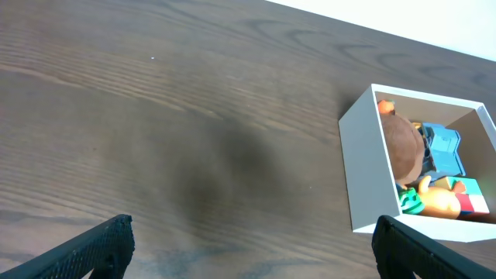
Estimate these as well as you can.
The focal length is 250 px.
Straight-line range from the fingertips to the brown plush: thirty-one centimetres.
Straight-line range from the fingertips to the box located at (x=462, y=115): forty-five centimetres.
